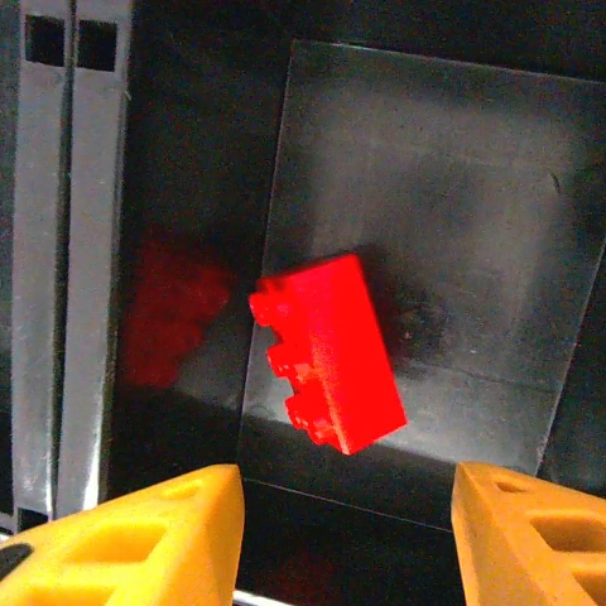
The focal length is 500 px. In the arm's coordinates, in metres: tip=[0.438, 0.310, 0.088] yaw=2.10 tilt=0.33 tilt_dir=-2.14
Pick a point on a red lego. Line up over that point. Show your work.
Red lego: at (325, 351)
Going straight down, the gripper lands at: (367, 412)
Gap right in the picture: about -0.010 m
Gap up in the picture: about 0.018 m
Picture right, in the arm's axes = (cos(yaw), sin(yaw)) = (cos(2.10), sin(2.10)) = (-0.505, 0.863)
Picture up, in the arm's axes = (-sin(yaw), cos(yaw)) = (-0.863, -0.505)
Move = gap right * picture right + gap up * picture up = -0.010 * (-0.505, 0.863) + 0.018 * (-0.863, -0.505) = (-0.010, -0.018) m
Target = tip + move = (0.438, 0.310) + (-0.010, -0.018) = (0.428, 0.292) m
Distance to move = sqrt((-0.010)^2 + (-0.018)^2) = 0.021 m
Lined up before moving (within 0.02 m)? 0.021 >= 0.02, so no
